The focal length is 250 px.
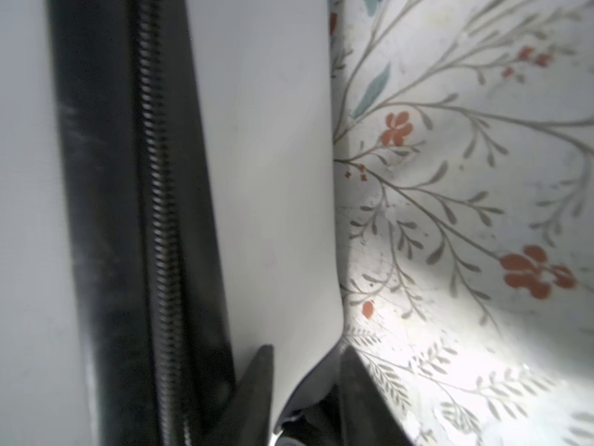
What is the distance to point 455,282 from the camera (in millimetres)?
107

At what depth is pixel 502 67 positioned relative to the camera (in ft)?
0.276

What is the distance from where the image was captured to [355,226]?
144 millimetres

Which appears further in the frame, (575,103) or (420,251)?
(420,251)

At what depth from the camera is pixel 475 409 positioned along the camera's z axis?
10.9 centimetres

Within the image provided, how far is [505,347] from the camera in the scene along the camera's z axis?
97 millimetres

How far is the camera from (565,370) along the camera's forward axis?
8.4 centimetres

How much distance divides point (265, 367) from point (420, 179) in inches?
3.78

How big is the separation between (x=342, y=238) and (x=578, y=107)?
0.354 feet

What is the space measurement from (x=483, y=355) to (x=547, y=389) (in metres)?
0.020

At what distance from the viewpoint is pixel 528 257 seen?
87 mm

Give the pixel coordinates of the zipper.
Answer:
[157, 231]

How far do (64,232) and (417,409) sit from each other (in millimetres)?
164

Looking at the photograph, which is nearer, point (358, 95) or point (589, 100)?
point (589, 100)

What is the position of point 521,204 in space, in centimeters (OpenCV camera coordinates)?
(8.1, -0.6, 8.6)

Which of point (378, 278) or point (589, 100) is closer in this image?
point (589, 100)

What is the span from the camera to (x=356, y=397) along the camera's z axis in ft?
0.228

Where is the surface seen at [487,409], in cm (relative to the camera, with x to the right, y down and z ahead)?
(8.2, 7.5, 10.6)
